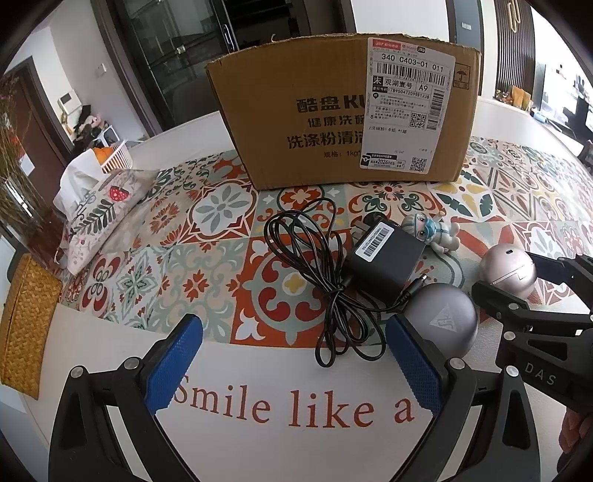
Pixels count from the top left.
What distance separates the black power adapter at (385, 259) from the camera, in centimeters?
13.6
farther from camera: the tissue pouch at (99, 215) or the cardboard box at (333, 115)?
tissue pouch
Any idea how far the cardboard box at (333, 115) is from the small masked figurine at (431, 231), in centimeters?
12.2
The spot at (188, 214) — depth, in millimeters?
255
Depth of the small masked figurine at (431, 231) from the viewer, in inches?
5.8
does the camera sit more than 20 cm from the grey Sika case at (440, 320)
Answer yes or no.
no
